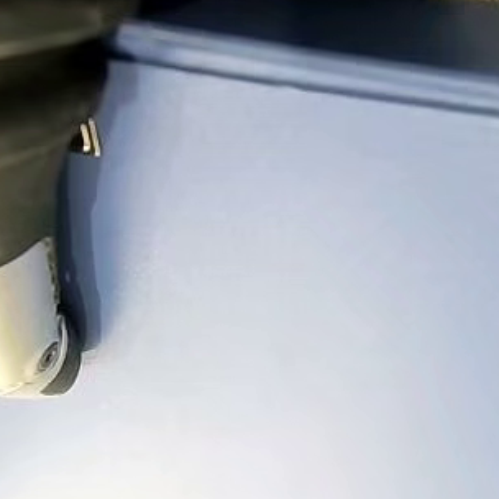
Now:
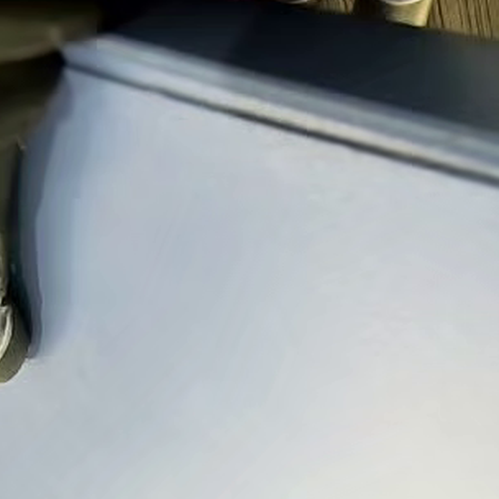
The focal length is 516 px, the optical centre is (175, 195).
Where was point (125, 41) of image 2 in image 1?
moved
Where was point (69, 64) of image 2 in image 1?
moved
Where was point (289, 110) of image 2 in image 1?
moved
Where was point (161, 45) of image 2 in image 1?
on the gripper
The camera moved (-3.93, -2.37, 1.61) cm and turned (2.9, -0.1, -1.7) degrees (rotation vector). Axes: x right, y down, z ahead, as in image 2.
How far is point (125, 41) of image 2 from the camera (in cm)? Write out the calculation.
Same point in image 1: it moved, so can't triangulate
Depth ≈ 6.8 cm
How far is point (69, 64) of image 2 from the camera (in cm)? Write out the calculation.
Same point in image 1: it moved, so can't triangulate
Depth ≈ 7.2 cm
